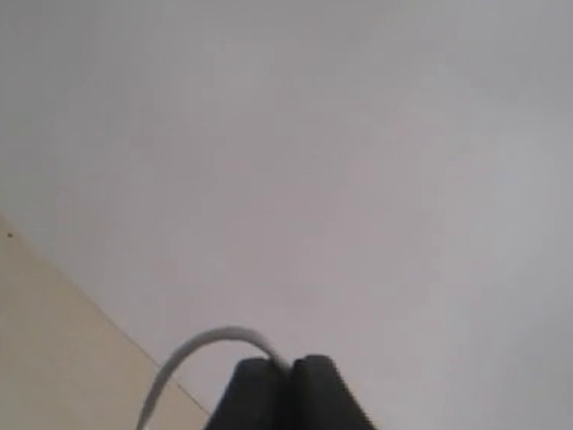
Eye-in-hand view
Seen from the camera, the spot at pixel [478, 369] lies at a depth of 62.6 centimetres.
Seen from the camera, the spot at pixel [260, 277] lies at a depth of 75.2 centimetres.
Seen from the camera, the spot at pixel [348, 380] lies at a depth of 71.4 centimetres.
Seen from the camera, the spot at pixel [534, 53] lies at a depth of 53.5 centimetres.
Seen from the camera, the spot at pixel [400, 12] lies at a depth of 58.9 centimetres.
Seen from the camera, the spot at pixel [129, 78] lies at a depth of 79.5 centimetres.
